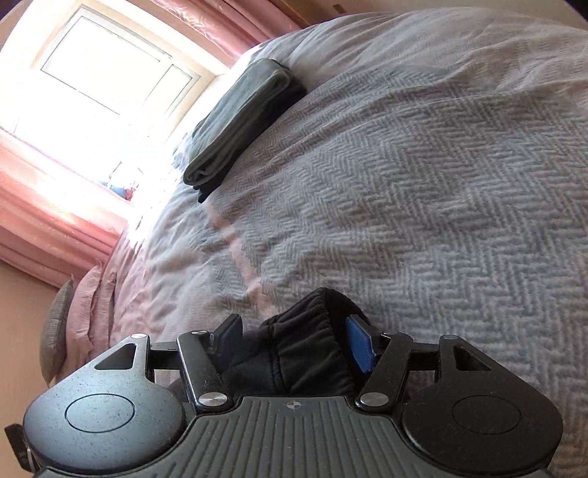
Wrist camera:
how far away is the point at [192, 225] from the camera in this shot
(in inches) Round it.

Around 21 in

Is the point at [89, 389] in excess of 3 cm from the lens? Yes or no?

Yes

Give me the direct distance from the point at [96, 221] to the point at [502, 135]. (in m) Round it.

Around 2.16 m

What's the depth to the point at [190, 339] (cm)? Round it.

Around 9 cm

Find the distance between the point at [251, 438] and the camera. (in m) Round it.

Around 0.05 m

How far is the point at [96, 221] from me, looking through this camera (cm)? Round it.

Around 159 cm

